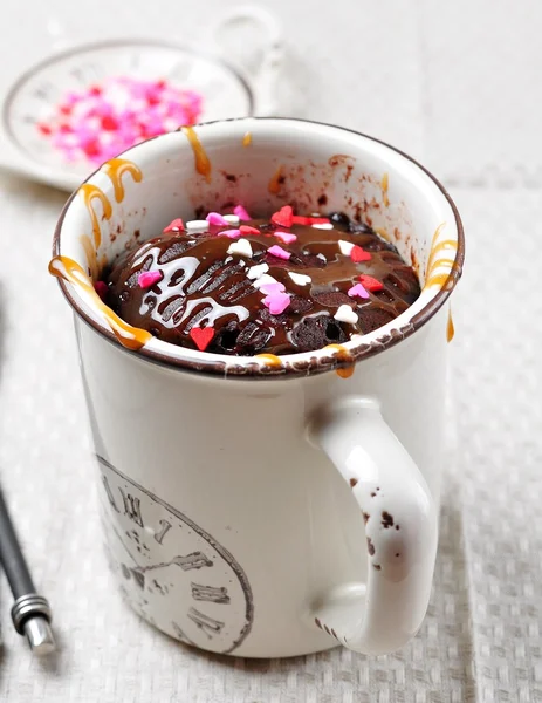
Operator: Length of the white enamel mug seen at x=271, y=432 in mm?
Robot: 120 mm.
Operator: How wide should I open the fingers to get around the mug handle seen at x=384, y=530 in mm?
Robot: Around 15 mm across.
Operator: Along its longest axis, how long is the mug rim in mm?
Robot: Maybe 76 mm.
Operator: Width of the white enamel mug seen at x=271, y=432 greater than 200 mm? (Y/N)
Robot: N
Operator: Let me know the length of the chocolate ganache topping. Report lengths in mm.
Robot: I'd put the chocolate ganache topping at 71 mm.
